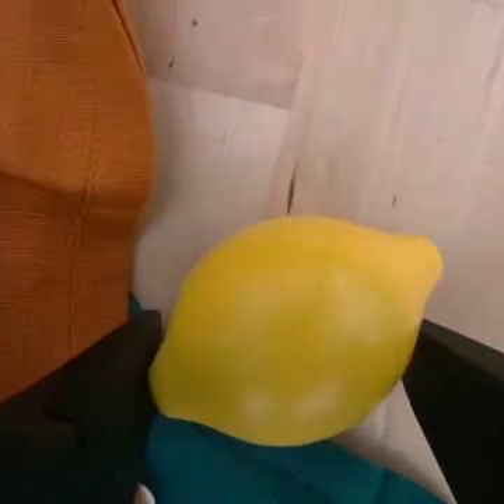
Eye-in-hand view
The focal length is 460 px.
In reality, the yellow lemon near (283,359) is four centimetres wide.
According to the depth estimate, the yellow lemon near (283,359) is eight centimetres from the camera.
